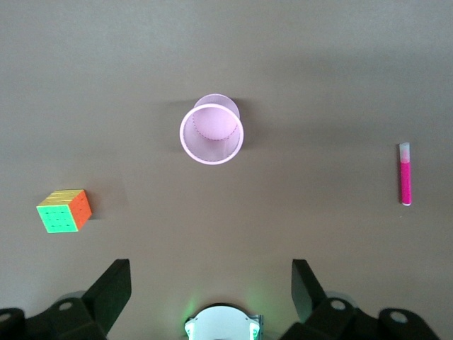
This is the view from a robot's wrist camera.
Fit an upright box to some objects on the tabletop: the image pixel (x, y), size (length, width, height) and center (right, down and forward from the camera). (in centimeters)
- purple plastic cup: [211, 133], [9.1, 9.0, 9.8], [-2.0, -6.9, 43.4] cm
- rubik's cube: [63, 210], [6.6, 6.4, 5.9], [-30.6, 7.5, 52.7] cm

